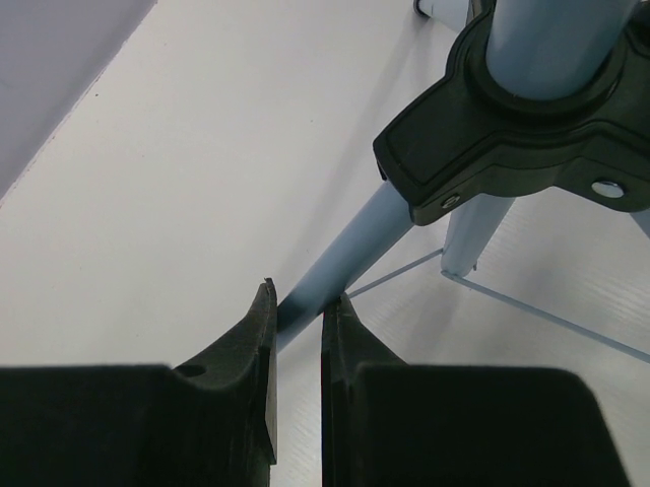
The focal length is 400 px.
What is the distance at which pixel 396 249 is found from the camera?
0.31m

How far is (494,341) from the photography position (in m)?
0.28

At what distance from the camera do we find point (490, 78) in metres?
0.07

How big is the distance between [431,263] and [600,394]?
0.450 ft

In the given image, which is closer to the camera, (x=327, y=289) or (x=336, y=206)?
(x=327, y=289)

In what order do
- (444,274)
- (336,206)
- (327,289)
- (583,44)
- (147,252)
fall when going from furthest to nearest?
(147,252), (336,206), (444,274), (327,289), (583,44)

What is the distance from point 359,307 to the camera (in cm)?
30.3

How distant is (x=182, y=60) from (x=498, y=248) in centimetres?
35.3

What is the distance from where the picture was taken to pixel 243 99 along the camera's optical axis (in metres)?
0.37

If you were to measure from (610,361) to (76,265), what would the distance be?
1.447 feet

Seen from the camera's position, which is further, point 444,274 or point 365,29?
point 365,29

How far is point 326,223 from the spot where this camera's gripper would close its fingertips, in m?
0.18

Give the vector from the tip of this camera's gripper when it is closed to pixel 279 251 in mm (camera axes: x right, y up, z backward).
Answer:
(-33, 16, -180)

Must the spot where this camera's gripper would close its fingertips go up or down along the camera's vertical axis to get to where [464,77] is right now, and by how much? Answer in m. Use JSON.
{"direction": "up", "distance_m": 0.052}

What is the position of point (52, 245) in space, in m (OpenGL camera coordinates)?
(-0.268, 0.003, -0.383)

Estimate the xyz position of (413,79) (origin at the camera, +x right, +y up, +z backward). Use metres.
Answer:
(0.074, 0.145, -0.339)

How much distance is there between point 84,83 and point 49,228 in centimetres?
16.3

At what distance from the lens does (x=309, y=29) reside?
1.236 ft

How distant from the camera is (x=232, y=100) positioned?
0.38 m

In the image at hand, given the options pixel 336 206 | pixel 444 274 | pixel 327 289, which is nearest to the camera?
pixel 327 289

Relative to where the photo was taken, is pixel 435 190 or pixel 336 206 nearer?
pixel 435 190

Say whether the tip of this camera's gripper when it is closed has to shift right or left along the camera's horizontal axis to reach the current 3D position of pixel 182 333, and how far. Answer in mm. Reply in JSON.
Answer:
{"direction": "left", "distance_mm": 115}

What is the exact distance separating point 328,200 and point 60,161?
0.957 feet

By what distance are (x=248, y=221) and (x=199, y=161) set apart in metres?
0.08

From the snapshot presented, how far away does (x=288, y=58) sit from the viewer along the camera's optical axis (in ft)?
1.23

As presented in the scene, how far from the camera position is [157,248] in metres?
0.36

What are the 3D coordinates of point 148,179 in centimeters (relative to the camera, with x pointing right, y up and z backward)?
(-17.0, 6.6, -37.6)
